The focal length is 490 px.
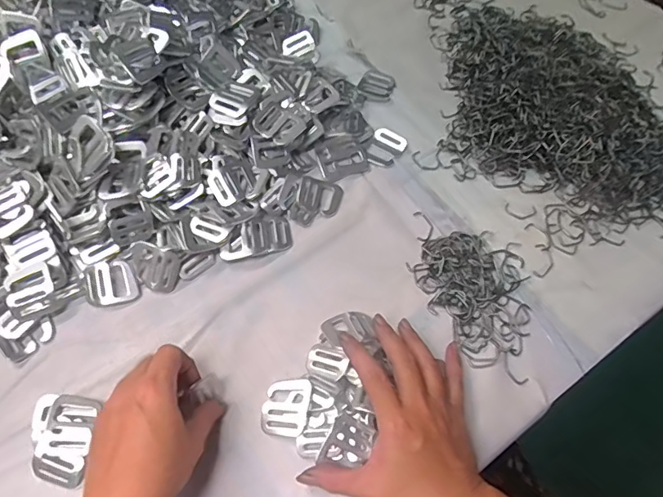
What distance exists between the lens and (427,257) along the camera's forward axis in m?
0.473

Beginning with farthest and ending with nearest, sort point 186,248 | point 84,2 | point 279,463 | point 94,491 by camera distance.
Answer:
point 84,2 > point 186,248 > point 279,463 > point 94,491

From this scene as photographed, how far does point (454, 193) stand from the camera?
511 millimetres

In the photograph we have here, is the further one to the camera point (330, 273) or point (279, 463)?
point (330, 273)

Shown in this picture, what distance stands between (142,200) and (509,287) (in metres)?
0.354

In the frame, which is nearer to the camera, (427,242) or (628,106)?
(427,242)

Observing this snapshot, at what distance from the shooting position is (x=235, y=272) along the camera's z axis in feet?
1.497

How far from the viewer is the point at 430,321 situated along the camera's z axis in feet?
1.469

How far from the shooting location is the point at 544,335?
44.7 cm

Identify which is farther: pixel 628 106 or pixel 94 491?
pixel 628 106

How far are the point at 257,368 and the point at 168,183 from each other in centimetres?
19.1

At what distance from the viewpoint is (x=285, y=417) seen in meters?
0.394

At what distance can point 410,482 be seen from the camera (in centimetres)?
35.2

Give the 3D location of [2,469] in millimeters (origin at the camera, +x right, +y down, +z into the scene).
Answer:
(-254, 171, 371)

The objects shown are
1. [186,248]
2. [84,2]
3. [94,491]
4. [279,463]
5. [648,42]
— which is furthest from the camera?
[648,42]

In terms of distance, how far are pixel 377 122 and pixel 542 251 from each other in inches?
8.85

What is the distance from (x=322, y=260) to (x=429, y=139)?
0.192 m

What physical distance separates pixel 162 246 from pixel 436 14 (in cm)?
46.4

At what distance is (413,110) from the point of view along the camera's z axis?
56.8 cm

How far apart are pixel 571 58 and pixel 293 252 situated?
1.281ft

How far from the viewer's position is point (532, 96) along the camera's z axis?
53.1 centimetres

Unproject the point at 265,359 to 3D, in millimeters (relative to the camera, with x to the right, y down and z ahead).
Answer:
(-57, 96, 422)

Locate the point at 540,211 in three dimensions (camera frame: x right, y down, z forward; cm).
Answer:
(21.4, -3.8, 50.8)
